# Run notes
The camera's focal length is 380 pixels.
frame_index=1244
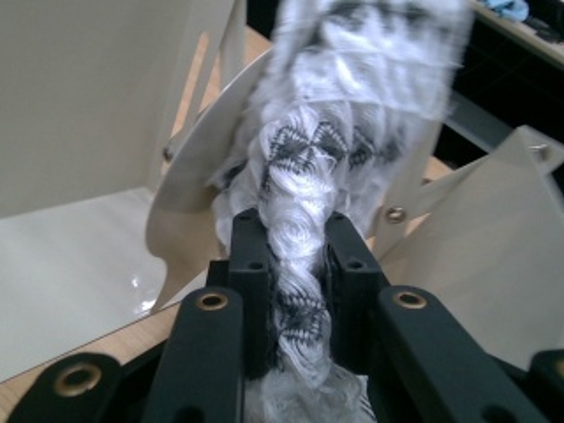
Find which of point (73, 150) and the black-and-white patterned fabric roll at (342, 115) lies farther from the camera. point (73, 150)
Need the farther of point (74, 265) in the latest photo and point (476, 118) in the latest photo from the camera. point (476, 118) in the latest photo
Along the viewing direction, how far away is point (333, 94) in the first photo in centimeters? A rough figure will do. approx. 9 cm
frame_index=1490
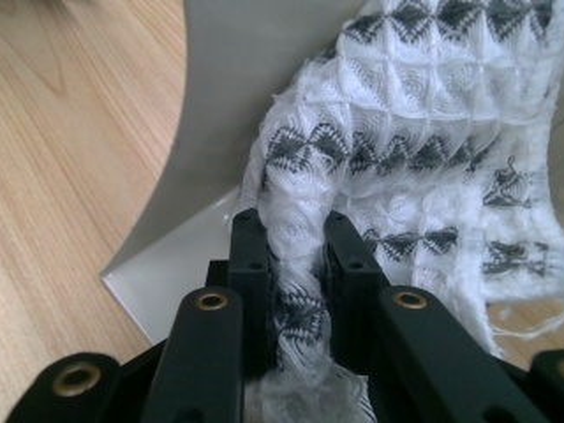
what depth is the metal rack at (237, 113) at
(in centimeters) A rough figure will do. approx. 10 cm
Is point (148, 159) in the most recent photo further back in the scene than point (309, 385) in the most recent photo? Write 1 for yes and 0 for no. 1
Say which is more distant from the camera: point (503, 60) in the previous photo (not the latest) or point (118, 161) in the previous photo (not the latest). point (503, 60) in the previous photo (not the latest)
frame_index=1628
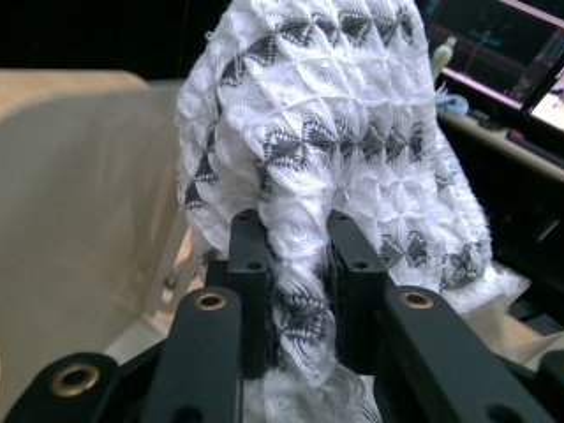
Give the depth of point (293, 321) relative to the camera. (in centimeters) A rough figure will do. approx. 8 cm
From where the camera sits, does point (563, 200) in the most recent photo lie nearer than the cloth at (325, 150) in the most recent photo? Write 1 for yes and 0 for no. 0
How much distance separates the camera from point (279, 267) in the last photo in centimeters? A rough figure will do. approx. 8 cm
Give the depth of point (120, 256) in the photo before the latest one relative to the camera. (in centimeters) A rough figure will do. approx. 12 cm
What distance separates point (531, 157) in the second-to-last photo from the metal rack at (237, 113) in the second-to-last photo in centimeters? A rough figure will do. approx. 7 cm
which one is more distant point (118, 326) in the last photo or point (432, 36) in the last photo point (432, 36) in the last photo
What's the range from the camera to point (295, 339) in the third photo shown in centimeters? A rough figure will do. approx. 8 cm
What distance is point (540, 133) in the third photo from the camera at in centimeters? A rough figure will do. approx. 168 cm
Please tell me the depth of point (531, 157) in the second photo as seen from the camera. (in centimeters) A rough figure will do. approx. 10 cm
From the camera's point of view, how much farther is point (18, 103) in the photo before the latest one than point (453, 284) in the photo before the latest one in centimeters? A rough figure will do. approx. 3 cm
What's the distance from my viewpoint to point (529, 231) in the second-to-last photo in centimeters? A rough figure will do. approx. 10 cm
